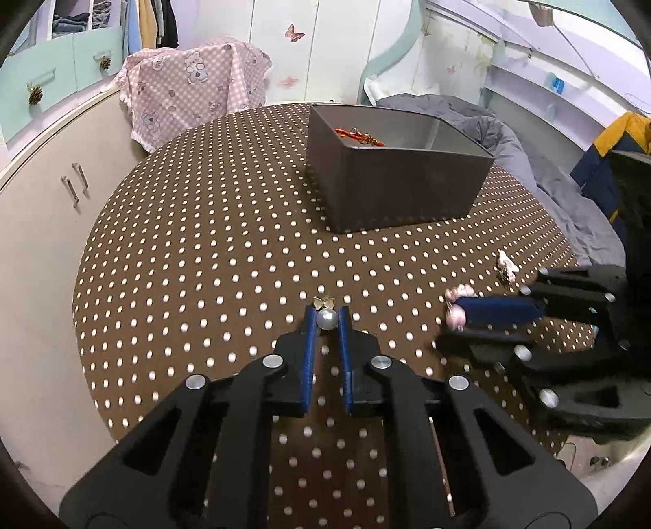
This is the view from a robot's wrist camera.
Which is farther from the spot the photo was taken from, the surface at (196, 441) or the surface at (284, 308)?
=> The surface at (284, 308) is further away.
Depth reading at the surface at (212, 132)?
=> 29.1cm or so.
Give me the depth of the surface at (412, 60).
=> 134.4cm.
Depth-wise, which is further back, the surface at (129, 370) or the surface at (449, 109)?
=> The surface at (449, 109) is further away.
